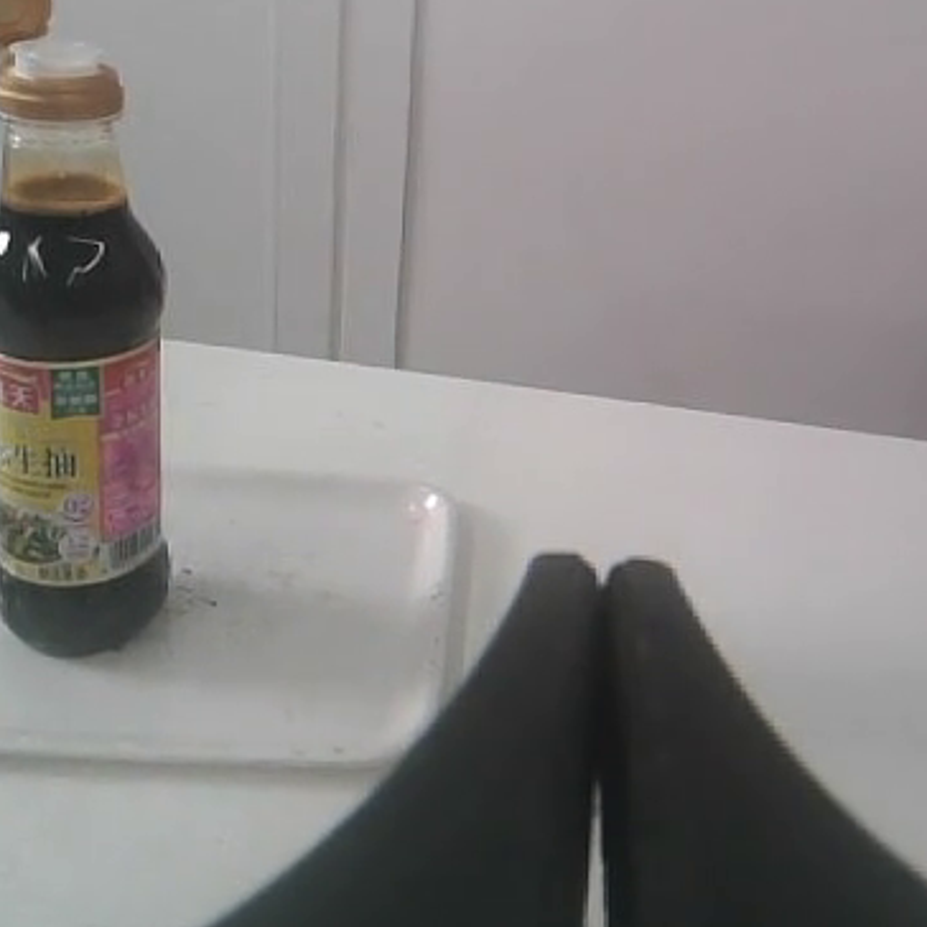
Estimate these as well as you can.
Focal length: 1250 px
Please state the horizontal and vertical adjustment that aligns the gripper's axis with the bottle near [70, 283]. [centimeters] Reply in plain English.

In the gripper frame, pointing the fingers straight at the bottle near [70, 283] calls for a shift of 18.1 cm left and 7.0 cm down.

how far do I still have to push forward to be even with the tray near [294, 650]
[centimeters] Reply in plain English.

Measured along the approach axis, the fingertips are short of the tray near [294, 650] by 33.7 cm.

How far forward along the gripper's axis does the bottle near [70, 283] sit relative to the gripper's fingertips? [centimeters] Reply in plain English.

To be level with the bottle near [70, 283], the gripper must still advance 31.7 cm.

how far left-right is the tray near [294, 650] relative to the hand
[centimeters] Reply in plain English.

The left-right offset of the tray near [294, 650] with respect to the end effector is 12.1 cm left.

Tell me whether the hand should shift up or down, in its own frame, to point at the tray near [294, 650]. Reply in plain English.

In the gripper frame, the vertical direction toward the tray near [294, 650] is down.

